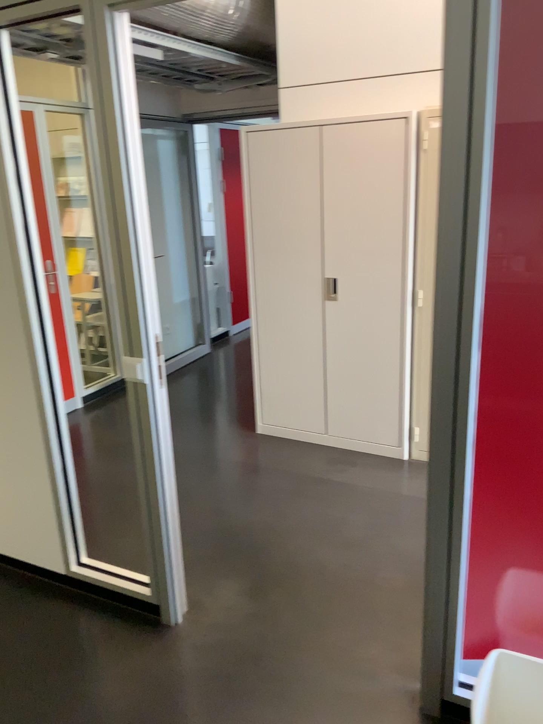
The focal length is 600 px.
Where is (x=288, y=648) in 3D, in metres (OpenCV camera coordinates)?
(0.06, 1.04, 2.13)

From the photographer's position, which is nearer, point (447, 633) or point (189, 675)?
point (447, 633)

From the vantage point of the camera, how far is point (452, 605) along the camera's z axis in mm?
1753

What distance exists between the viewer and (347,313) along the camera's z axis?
3430 millimetres

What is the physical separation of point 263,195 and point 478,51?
7.29 ft

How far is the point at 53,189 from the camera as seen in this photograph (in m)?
4.16

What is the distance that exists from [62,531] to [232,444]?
4.89 ft

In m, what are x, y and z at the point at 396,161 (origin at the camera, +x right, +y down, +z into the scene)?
(0.64, -0.99, 3.07)

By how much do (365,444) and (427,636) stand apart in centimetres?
186

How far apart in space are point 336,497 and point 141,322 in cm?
162

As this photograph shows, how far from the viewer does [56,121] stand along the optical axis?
4.14 metres

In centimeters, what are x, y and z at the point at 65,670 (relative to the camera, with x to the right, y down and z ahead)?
(-71, 110, 208)

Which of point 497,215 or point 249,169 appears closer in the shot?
point 497,215

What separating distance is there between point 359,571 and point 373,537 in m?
0.26

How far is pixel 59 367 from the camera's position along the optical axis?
13.5 feet

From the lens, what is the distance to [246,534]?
2.82 m

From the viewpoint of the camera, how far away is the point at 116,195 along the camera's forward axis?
1.83 m

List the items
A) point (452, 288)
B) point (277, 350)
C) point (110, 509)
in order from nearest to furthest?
1. point (452, 288)
2. point (110, 509)
3. point (277, 350)

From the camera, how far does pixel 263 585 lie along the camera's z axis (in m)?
2.46

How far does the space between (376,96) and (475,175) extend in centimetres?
239

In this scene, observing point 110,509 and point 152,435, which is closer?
point 152,435

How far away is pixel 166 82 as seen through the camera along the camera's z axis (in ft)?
14.7

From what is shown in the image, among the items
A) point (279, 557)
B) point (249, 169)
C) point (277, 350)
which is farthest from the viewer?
point (277, 350)
